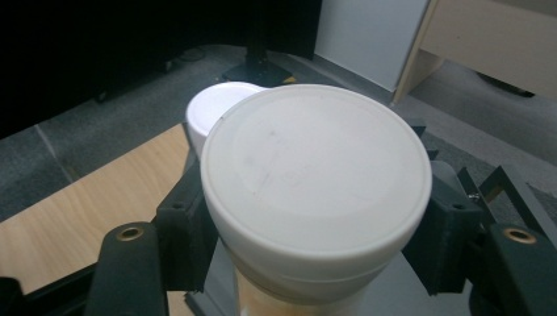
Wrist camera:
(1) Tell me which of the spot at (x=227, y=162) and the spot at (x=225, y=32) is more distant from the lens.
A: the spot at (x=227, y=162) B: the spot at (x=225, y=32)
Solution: B
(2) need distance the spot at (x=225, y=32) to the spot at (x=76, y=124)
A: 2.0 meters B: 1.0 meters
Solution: B
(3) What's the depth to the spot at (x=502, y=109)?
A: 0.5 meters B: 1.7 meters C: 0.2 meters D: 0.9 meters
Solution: B
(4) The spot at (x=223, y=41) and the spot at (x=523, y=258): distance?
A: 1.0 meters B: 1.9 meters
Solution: B
